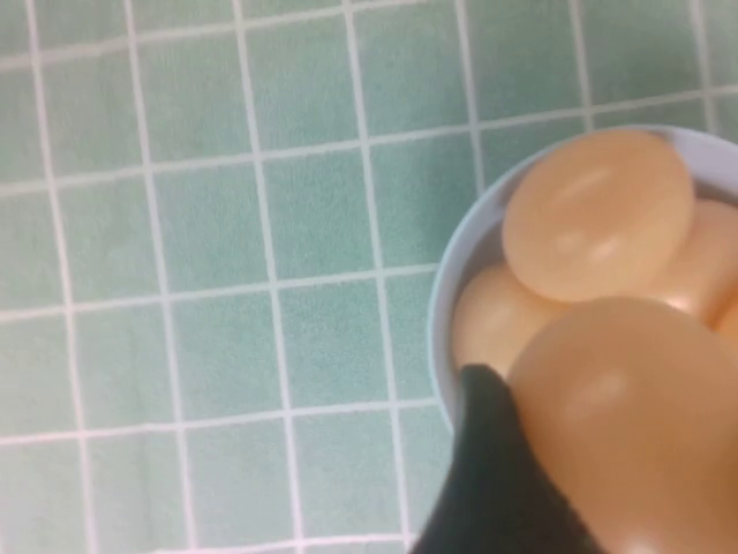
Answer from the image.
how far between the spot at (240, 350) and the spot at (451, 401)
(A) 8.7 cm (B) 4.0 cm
(A) 8.7 cm
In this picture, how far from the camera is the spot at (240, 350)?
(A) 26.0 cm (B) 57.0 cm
(A) 26.0 cm
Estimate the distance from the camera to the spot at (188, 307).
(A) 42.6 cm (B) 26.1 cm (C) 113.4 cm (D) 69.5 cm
(B) 26.1 cm
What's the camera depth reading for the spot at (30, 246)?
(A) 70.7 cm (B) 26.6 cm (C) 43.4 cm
(B) 26.6 cm
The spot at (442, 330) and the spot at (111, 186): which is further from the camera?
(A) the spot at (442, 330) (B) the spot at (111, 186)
(B) the spot at (111, 186)
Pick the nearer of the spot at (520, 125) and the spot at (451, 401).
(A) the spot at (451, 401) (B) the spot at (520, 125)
(A) the spot at (451, 401)
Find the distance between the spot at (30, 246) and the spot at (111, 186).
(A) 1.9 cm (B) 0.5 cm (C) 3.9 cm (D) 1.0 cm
(C) 3.9 cm
